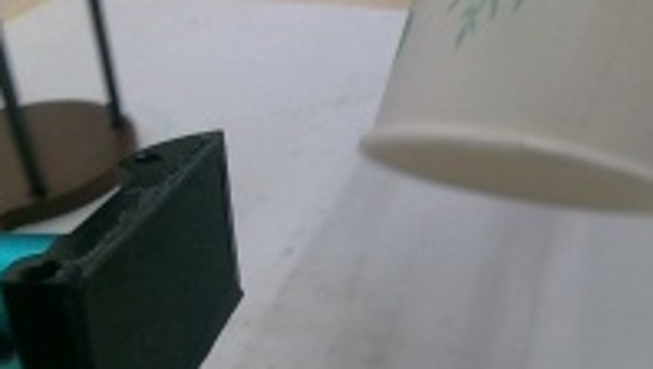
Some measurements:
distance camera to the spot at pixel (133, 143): 40.2 centimetres.
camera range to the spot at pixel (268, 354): 28.3 centimetres.
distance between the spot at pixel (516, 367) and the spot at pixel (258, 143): 20.7 centimetres.
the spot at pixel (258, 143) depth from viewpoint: 41.5 centimetres.
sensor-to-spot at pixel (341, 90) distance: 46.4 centimetres.
